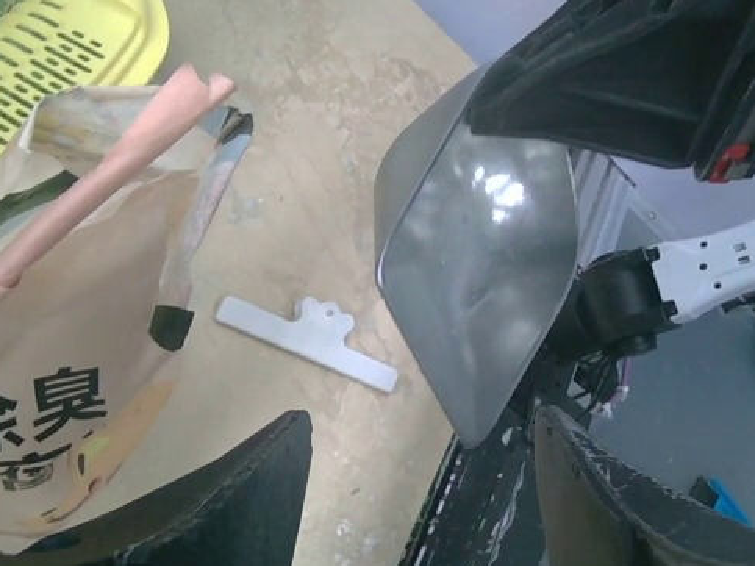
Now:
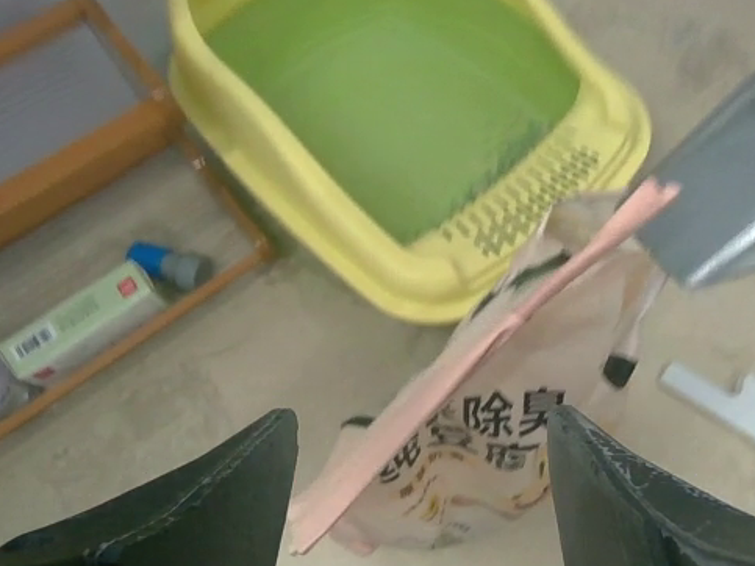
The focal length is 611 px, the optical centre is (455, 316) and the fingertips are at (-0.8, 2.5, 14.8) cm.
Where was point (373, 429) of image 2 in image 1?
out of view
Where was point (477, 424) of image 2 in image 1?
out of view
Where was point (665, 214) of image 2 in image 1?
[210, 120]
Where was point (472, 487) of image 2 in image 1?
out of view
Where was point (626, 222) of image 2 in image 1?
[158, 129]
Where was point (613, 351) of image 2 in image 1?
[161, 301]
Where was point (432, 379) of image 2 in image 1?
out of view
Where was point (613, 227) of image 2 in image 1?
[140, 136]
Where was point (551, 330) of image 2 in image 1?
[59, 290]
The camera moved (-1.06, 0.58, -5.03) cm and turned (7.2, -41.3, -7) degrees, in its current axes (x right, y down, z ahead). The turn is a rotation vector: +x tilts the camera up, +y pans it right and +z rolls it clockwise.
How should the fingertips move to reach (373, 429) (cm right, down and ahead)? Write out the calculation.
Match in image 1: out of view, so can't triangulate
Estimated depth ~ 21.6 cm
Right of the camera = (x - centre x) * depth / focal length = (373 - 455) * 21.6 / 611 = -2.9 cm
Down from the camera = (y - centre y) * depth / focal length = (429 - 316) * 21.6 / 611 = 4.0 cm
Offset = (right, down, depth) - fingertips = (-2.9, 4.0, 21.6) - (-0.8, 2.5, 14.8) = (-2.1, 1.5, 6.8) cm
Between the fingers? no
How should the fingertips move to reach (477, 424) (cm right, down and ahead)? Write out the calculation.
Match in image 1: out of view, so can't triangulate
Estimated depth ~ 27.4 cm
Right of the camera = (x - centre x) * depth / focal length = (477 - 455) * 27.4 / 611 = 1.0 cm
Down from the camera = (y - centre y) * depth / focal length = (424 - 316) * 27.4 / 611 = 4.8 cm
Offset = (right, down, depth) - fingertips = (1.0, 4.8, 27.4) - (-0.8, 2.5, 14.8) = (1.8, 2.3, 12.6) cm
Between the fingers? no
